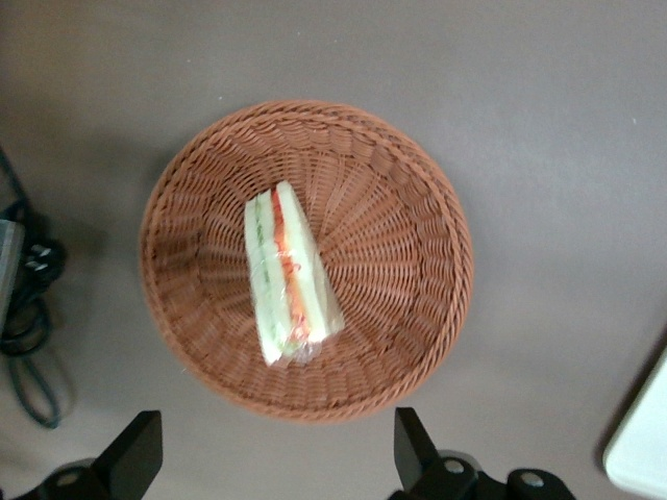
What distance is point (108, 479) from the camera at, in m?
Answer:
0.107 m
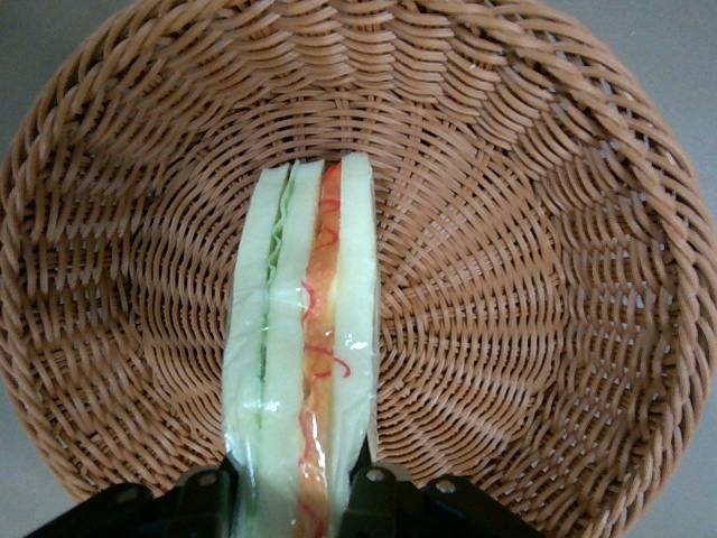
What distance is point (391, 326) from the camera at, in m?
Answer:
0.210 m
